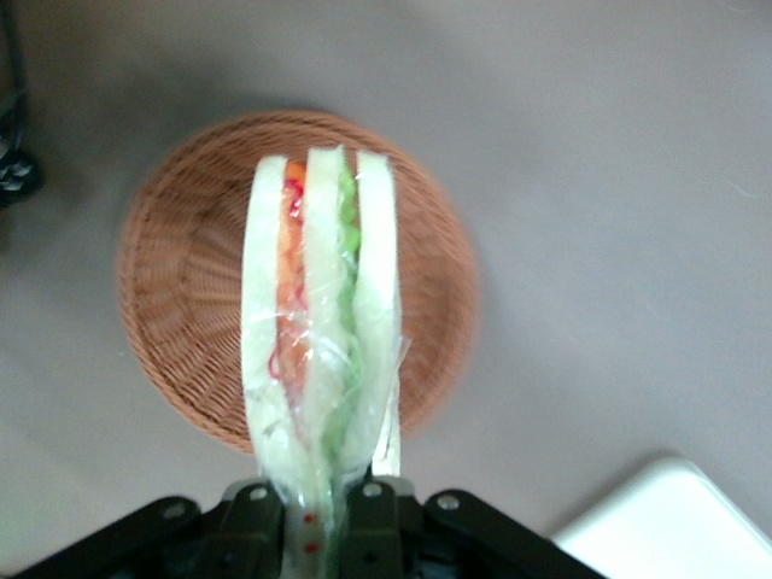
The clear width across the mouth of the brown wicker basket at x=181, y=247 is 27 centimeters.
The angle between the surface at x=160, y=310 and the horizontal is 56°.
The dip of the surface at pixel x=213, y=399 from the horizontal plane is 55°.
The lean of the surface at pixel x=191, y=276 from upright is 80°.
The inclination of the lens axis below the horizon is 75°.
